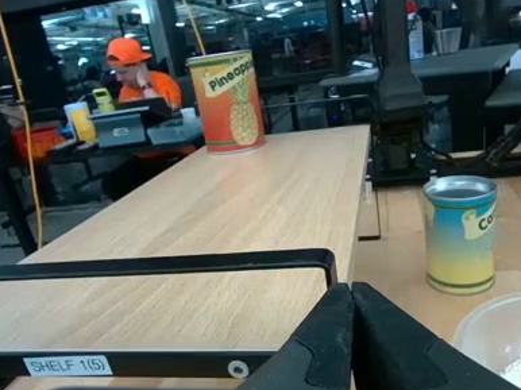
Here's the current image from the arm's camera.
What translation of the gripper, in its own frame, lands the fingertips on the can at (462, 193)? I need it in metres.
right: 0.131 meters, down: 0.056 meters and forward: 0.288 meters
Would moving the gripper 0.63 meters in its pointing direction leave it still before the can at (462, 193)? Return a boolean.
false
